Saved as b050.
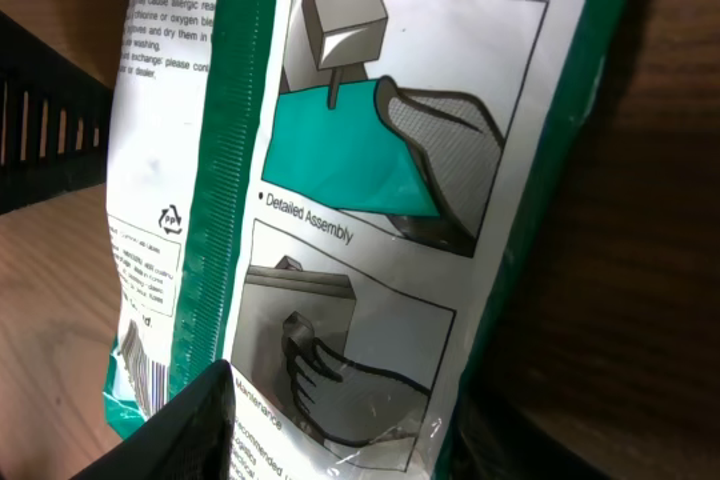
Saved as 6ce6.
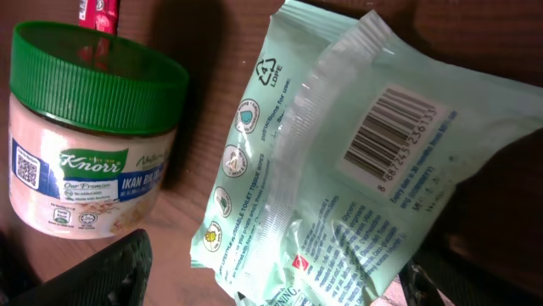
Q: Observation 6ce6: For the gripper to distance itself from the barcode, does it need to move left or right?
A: Left.
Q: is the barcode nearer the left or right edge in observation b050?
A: Left.
